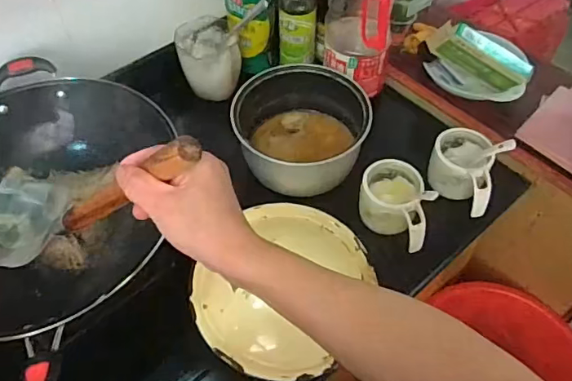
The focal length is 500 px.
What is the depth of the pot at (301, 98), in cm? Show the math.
Edges: (230, 121), (373, 121)
Actual size: about 22.3 cm
Size in the image = 373 - 230 = 143 px
Distance from the camera = focal length * actual size / size in the image = 500 * 22.3 / 143 = 78.0 cm
